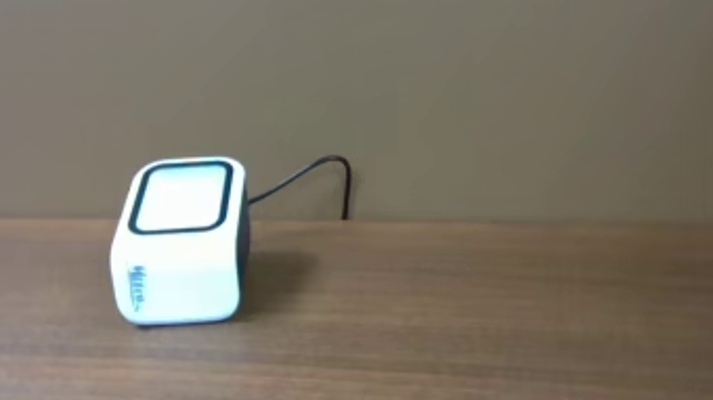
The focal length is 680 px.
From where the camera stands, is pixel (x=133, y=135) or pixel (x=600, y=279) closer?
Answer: pixel (x=600, y=279)
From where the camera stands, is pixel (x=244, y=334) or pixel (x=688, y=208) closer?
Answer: pixel (x=244, y=334)
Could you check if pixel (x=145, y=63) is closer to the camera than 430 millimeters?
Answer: no
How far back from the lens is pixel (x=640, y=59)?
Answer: approximately 552 millimeters
